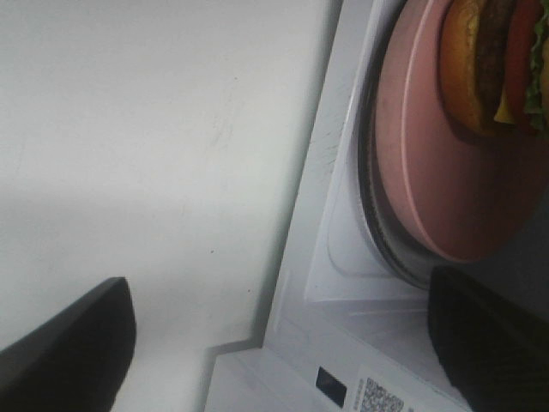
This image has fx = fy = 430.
(1) How far must the end effector travel sideways and vertically to aim directly at the burger @ column 497, row 59?
Solution: Right: 0.127 meters; up: 0.054 meters.
(2) From the wrist camera view, how far is the plate @ column 445, row 172 from the fingertips?
Solution: 0.219 meters.
(3) In the direction the fingers point, how far is the burger @ column 497, row 59 ahead of the jaws?
Solution: 0.148 meters.
